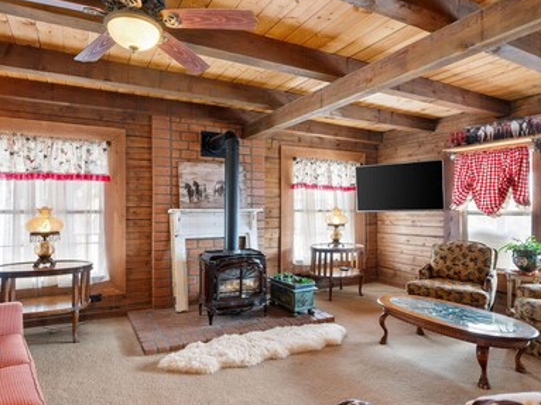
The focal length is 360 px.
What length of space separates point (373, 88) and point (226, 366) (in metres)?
2.50

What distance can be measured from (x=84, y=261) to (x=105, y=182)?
95 cm

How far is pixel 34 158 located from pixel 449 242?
16.3 ft

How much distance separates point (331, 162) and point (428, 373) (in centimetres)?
358

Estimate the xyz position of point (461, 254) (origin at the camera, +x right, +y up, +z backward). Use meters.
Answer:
(2.25, -0.62, -4.21)

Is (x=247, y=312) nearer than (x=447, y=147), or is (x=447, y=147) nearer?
(x=247, y=312)

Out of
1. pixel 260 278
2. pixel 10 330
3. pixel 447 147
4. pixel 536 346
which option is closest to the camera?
pixel 10 330

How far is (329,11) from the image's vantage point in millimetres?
2359

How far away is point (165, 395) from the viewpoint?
2.39 m

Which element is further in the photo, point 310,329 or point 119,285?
point 119,285

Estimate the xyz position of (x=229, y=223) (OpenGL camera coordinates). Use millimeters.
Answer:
(-487, -259, -4228)

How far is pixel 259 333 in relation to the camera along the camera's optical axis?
11.3 ft

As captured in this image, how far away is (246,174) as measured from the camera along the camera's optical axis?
16.2ft

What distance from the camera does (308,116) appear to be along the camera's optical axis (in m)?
3.69

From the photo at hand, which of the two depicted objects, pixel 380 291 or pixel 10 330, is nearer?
pixel 10 330

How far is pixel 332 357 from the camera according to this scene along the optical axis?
3040 mm

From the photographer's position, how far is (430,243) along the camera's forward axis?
5345 mm

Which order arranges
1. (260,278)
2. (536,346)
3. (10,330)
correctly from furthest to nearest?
(260,278) → (536,346) → (10,330)

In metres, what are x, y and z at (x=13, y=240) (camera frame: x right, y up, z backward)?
(-2.72, -0.41, -3.73)

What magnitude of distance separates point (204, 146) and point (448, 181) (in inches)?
135

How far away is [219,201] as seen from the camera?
470 centimetres

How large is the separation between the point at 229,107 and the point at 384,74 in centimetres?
242

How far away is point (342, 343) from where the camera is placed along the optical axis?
3.35 metres
